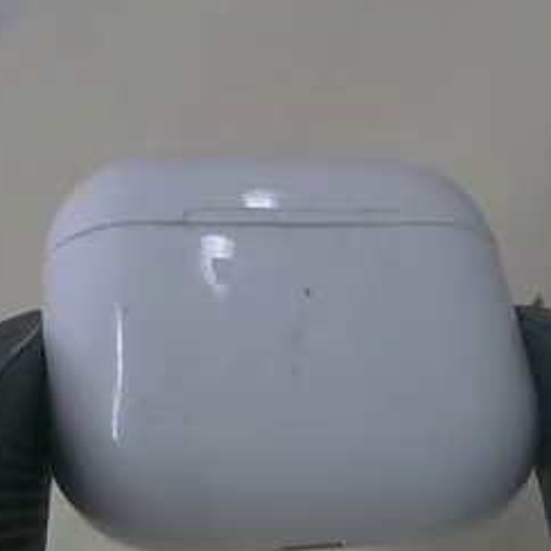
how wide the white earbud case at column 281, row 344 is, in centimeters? 4.9 centimeters
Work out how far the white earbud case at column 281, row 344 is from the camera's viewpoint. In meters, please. 0.087 meters
